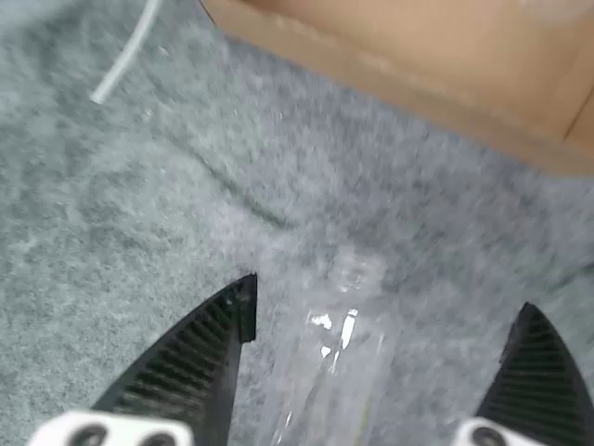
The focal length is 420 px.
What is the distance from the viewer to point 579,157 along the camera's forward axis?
0.515ft

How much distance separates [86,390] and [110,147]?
10.9 cm

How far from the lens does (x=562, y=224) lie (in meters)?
0.179

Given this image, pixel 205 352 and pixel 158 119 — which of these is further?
pixel 158 119

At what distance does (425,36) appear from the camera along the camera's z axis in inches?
7.05

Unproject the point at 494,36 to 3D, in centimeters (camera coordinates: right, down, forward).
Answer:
(8.0, -7.9, 17.7)

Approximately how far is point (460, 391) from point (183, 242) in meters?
0.138

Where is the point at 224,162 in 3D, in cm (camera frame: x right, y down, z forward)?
(-3.4, -2.6, 17.6)

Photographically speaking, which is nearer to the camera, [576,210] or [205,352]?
[205,352]

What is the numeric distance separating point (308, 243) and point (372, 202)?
3.3cm

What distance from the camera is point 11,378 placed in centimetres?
19.0

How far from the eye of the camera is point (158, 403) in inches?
3.29

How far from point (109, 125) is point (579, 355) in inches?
8.86

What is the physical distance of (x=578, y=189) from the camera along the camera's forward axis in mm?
177

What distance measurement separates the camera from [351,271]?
18.1 cm

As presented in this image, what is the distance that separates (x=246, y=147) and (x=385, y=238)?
0.232ft

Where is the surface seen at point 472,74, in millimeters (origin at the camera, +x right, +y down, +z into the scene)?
(71, -64, 179)

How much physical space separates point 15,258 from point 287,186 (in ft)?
0.401

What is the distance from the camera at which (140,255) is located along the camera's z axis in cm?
18.0

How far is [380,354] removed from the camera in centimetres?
18.5
